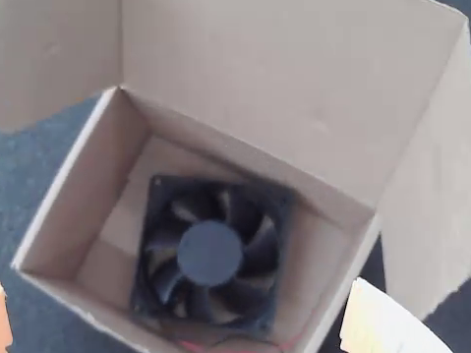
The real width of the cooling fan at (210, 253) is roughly 0.09 metres.
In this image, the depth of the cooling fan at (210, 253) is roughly 0.34 metres.
